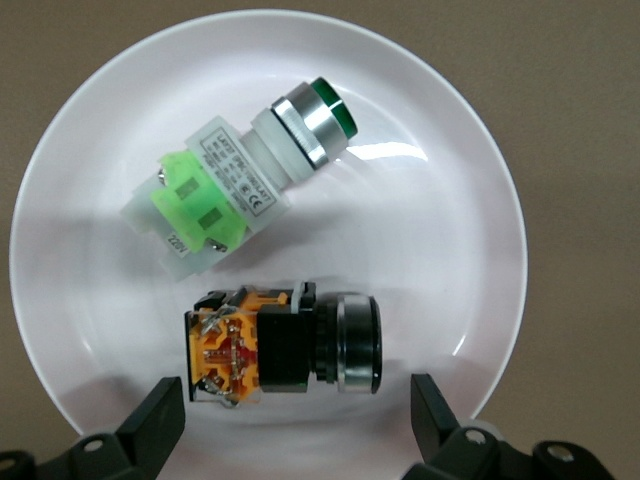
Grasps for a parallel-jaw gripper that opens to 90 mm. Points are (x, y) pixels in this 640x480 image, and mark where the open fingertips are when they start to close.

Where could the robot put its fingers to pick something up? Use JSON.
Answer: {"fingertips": [[198, 113], [296, 240]]}

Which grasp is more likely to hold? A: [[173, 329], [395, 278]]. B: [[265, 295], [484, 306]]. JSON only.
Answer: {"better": "A", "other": "finger_hits_object"}

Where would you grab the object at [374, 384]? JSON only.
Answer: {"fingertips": [[283, 254], [293, 399]]}

